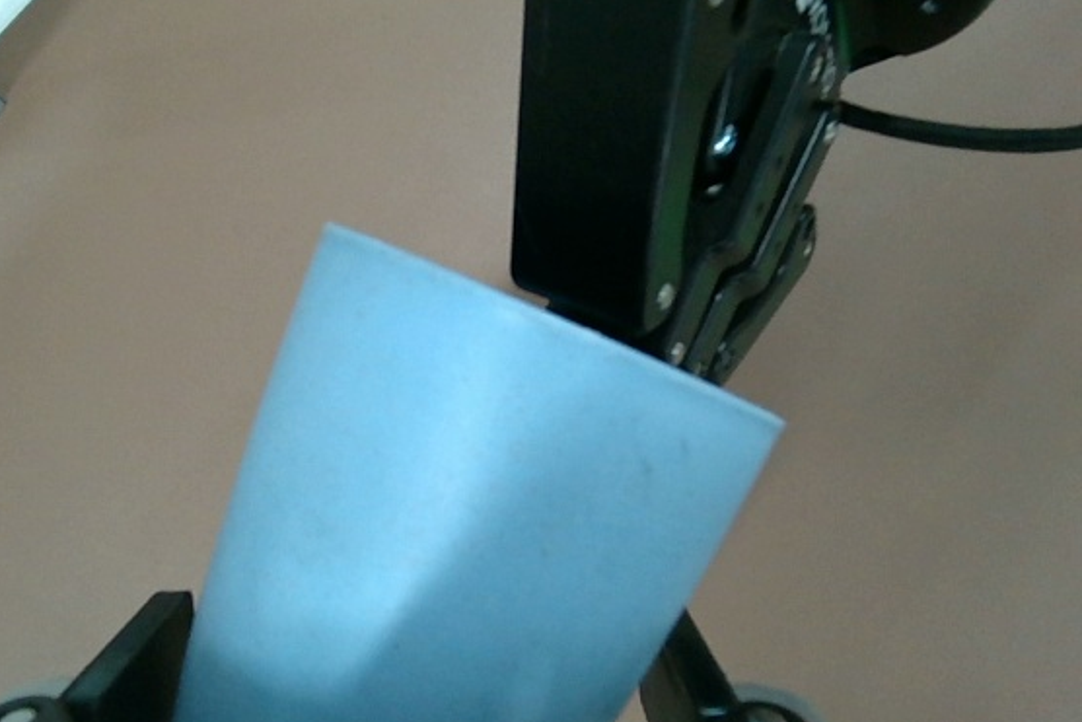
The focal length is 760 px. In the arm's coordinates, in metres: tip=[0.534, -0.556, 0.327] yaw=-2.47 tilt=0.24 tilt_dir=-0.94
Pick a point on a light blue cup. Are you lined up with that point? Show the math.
Light blue cup: at (483, 510)
Where the gripper would land: (418, 639)
Gap right in the picture ≈ 0.013 m
Gap up in the picture ≈ 0.031 m
Picture right, in the arm's axes = (cos(yaw), sin(yaw)) = (cos(-2.47), sin(-2.47)) = (-0.783, -0.622)
Picture up, in the arm's axes = (-sin(yaw), cos(yaw)) = (0.622, -0.783)
Move = gap right * picture right + gap up * picture up = 0.013 * (-0.783, -0.622) + 0.031 * (0.622, -0.783) = (0.009, -0.032) m
New position = tip + move = (0.534, -0.556) + (0.009, -0.032) = (0.543, -0.588) m
Distance to move = sqrt(0.009^2 + (-0.032)^2) = 0.033 m
Lined up (within 0.02 m)? 0.033 >= 0.02, so no
